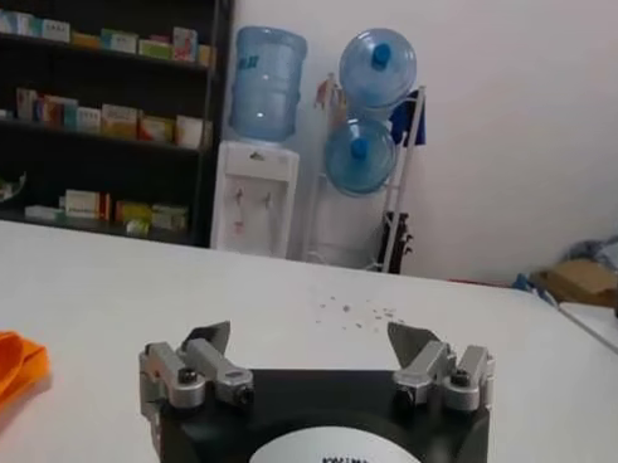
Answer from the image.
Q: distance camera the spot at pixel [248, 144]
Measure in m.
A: The depth is 1.546 meters.
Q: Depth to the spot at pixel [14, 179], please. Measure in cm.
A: Depth: 179.1 centimeters.
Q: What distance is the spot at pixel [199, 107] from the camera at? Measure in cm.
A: It's 178.0 centimeters away.
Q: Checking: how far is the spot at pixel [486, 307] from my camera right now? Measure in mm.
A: Somewhere near 597 millimeters.
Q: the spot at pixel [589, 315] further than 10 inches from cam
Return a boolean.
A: True
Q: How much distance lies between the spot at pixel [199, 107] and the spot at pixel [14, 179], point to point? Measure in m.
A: The distance is about 0.905 meters.
